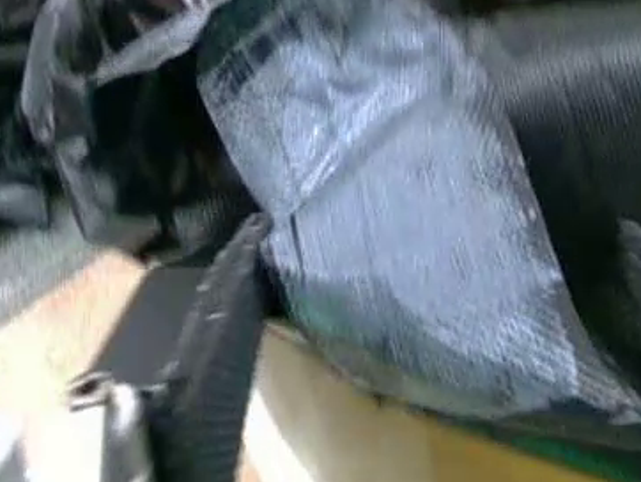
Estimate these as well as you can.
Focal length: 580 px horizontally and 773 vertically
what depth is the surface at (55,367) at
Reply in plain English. The z-distance from the camera to the surface at (55,367) is 629 millimetres.
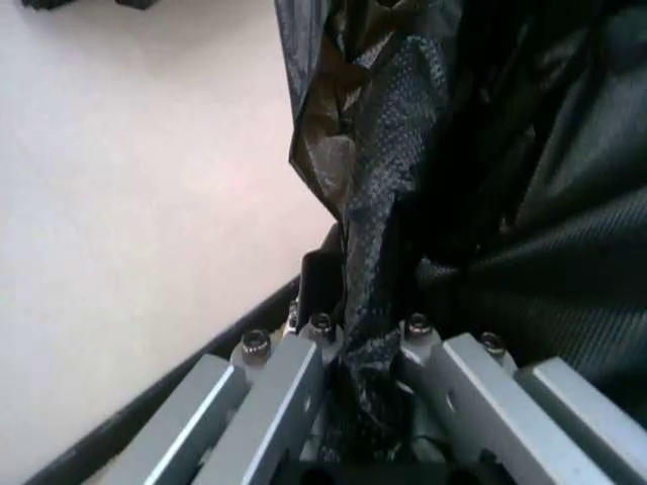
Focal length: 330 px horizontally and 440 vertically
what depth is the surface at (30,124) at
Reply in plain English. The z-distance from the camera to the surface at (30,124) is 302 millimetres.
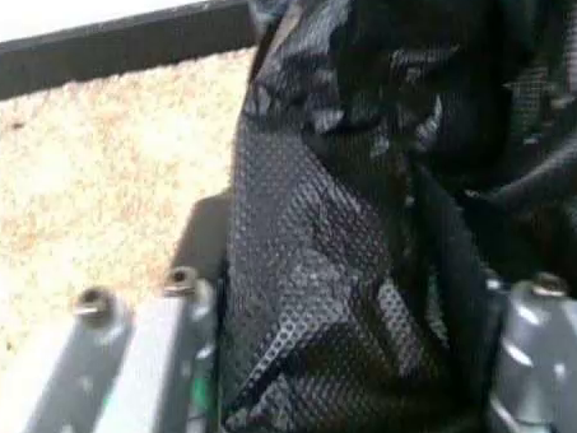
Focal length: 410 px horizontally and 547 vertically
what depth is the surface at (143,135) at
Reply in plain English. The z-distance from the camera to the surface at (143,135) is 406 millimetres.
